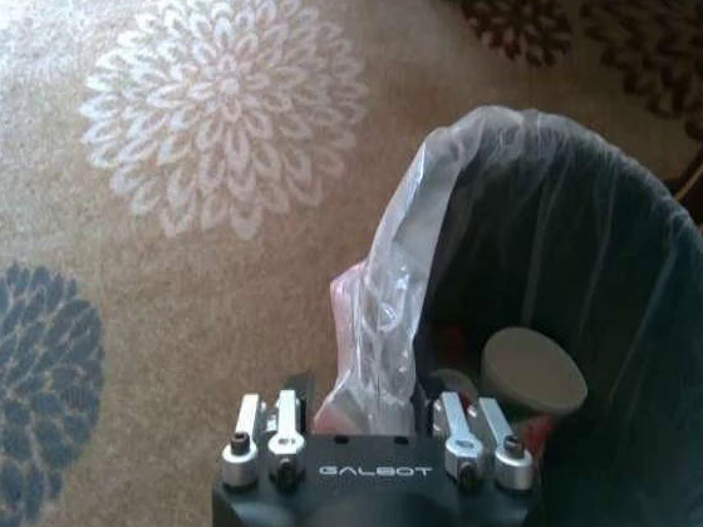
Which is closer to the camera if you compare the spot at pixel (593, 89) and the carpet at (122, 262)?
A) the carpet at (122, 262)
B) the spot at pixel (593, 89)
A)
From where this photo was taken, how far away is the spot at pixel (549, 20)?
A) 168 centimeters
B) 80 centimeters
B)
closest to cam between the spot at pixel (364, 90) and the spot at pixel (146, 409)?
A) the spot at pixel (364, 90)
B) the spot at pixel (146, 409)
B)
the depth at the spot at pixel (25, 168)?
A) 54 centimeters
B) 25 centimeters
A)
